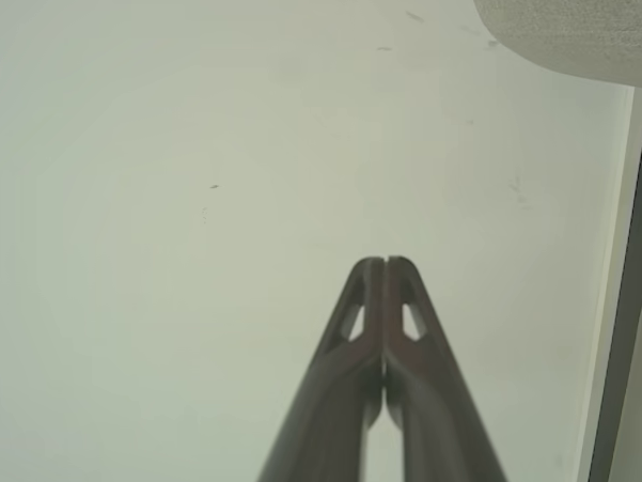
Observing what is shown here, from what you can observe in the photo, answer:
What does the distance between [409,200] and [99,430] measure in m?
0.58

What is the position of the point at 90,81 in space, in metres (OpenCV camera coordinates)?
(-0.251, -0.176, 0.617)

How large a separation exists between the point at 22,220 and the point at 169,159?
19.9cm

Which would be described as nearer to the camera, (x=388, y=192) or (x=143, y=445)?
(x=388, y=192)

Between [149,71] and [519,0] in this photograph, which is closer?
[519,0]

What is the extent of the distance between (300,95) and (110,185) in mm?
255

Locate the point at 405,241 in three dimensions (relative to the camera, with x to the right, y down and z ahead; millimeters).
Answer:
(114, -1, 680)

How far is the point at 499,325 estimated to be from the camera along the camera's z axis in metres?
0.73

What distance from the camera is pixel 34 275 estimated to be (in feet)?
2.35

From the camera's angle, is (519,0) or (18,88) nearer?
(519,0)

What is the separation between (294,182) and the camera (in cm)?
65.7

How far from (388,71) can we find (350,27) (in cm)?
6.3

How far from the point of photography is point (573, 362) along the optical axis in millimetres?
750

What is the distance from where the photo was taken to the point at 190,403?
801 millimetres

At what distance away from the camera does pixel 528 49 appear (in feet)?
1.24

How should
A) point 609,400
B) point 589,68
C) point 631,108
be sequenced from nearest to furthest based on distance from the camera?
point 589,68 < point 631,108 < point 609,400

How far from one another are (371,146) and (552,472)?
0.67 m

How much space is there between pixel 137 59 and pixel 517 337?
617mm

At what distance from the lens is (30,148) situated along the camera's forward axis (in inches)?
25.55

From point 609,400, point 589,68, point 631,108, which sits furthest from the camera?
point 609,400

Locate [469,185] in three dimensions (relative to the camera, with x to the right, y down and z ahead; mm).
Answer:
(193, -73, 647)

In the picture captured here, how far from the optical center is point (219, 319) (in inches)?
29.11

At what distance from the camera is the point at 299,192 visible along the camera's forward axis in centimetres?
66.3
